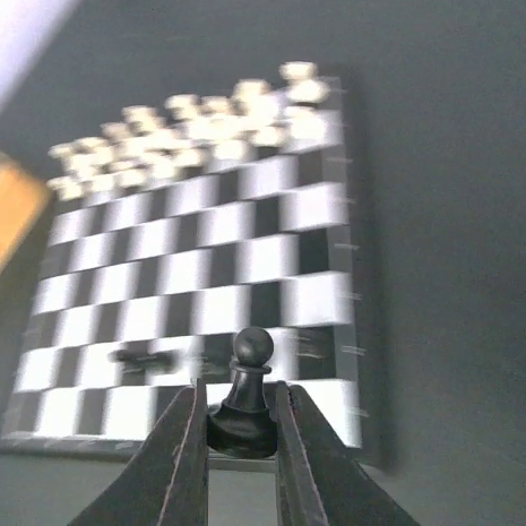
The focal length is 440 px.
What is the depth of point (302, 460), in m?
0.06
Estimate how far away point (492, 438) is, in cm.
20.7
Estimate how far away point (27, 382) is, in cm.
34.0
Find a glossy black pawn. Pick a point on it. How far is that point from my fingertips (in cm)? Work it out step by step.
Where the fingertips would meet: at (241, 410), depth ≈ 9.6 cm
Glossy black pawn: at (252, 373), depth ≈ 9.6 cm
Ahead = object depth - fingertip depth = 9.6 - 9.6 = 0.0 cm
Right of the fingertips ≈ 0.2 cm
Down from the fingertips ≈ -0.8 cm
Distance = √(ahead² + right² + down²) = √(0.0² + 0.2² + (-0.8)²) = 0.8 cm
